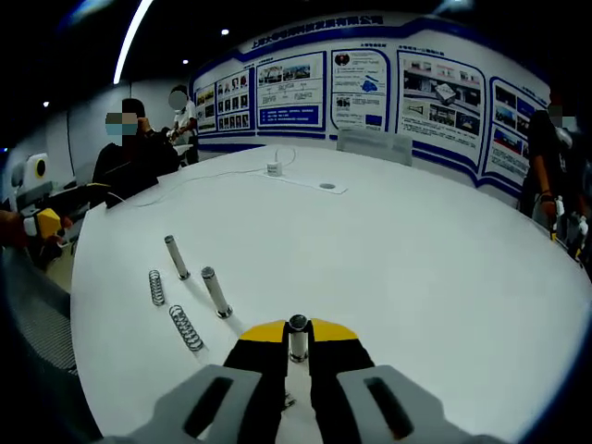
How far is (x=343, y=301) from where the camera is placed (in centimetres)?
18.8

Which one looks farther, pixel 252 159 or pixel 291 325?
pixel 252 159

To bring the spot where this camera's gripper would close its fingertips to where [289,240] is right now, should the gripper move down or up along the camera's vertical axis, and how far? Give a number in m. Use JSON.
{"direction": "up", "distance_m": 0.045}

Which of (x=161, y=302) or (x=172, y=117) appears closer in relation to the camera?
(x=161, y=302)

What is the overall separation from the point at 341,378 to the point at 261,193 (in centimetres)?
41.6

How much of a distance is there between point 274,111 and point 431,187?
98.87 inches

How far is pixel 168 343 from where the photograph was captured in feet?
0.426

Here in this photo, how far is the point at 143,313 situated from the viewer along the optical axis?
0.152 meters

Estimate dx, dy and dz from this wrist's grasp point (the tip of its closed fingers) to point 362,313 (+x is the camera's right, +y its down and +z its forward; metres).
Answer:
(0.058, 0.021, 0.048)

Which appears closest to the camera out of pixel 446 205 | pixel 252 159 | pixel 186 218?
pixel 186 218

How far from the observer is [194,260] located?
23.6cm

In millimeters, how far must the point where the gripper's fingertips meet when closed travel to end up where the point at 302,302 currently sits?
62

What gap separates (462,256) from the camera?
0.238 m

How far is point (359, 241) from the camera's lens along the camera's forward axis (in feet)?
0.910

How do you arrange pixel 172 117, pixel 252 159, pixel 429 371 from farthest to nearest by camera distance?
pixel 172 117 > pixel 252 159 > pixel 429 371

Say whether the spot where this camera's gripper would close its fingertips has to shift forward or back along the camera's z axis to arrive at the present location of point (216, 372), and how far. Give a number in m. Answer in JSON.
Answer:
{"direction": "back", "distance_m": 0.076}

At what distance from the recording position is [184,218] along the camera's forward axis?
33.6 centimetres

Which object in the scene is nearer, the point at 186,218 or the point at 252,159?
the point at 186,218

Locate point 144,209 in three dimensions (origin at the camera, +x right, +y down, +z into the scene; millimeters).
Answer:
(-396, -51, 383)

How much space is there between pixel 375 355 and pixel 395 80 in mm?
2208

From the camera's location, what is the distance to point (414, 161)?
5.475 feet

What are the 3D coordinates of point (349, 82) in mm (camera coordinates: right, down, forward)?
(546, -1609, 1646)

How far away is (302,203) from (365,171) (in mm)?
363

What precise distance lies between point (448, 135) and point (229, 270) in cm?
210.7

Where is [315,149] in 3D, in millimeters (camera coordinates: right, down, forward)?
(91, -441, 1011)

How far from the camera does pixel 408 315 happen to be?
0.539 ft

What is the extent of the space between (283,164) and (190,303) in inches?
23.57
